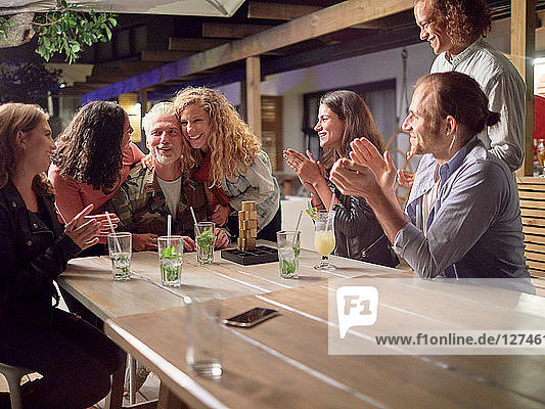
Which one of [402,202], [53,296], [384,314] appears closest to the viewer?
[384,314]

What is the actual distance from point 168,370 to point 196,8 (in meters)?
3.22

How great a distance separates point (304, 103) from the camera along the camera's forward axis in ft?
34.6

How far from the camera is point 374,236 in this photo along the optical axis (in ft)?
9.64

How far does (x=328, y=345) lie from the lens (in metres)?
1.24

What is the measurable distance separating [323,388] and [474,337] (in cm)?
40

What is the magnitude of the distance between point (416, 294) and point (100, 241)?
1489 millimetres

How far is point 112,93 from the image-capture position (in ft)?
22.3

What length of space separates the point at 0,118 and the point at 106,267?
643 mm

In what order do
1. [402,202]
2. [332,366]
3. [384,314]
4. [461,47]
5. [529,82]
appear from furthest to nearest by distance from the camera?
1. [402,202]
2. [529,82]
3. [461,47]
4. [384,314]
5. [332,366]

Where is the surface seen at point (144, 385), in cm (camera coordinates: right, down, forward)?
(-63, 90, 300)

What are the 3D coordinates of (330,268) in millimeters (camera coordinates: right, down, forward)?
(206, 225, 2139)

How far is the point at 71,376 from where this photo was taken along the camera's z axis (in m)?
1.81

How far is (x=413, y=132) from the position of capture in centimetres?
205

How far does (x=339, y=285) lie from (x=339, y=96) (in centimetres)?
149

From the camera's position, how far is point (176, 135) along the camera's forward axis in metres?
2.78

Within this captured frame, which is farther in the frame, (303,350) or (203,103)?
(203,103)

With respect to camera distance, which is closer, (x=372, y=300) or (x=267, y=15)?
(x=372, y=300)

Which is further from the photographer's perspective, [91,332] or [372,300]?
[91,332]

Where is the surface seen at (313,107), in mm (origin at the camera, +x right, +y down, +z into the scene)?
(695, -1644, 10313)

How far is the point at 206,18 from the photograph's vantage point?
698cm

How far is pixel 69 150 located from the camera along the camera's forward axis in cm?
274

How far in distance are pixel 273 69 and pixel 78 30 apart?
3.16m
